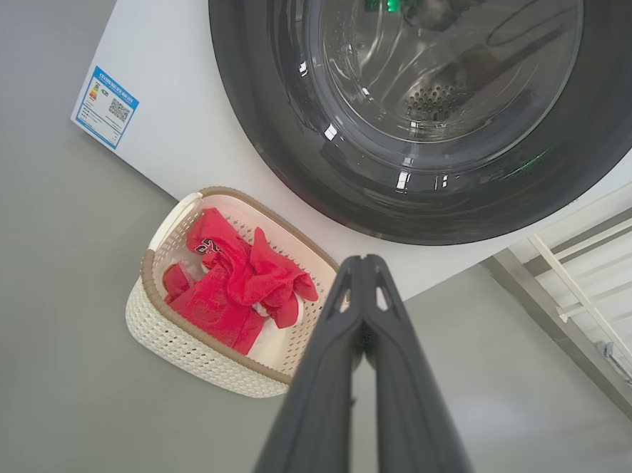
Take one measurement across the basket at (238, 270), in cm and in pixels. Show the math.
Physical span ≈ 24.5 cm
Edge pixels: (192, 374), (266, 208)
Span in the image = √((266 − 192)² + (374 − 208)²) = 182 px
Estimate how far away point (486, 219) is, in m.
0.458
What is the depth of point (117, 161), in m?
0.560
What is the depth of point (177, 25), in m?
0.411
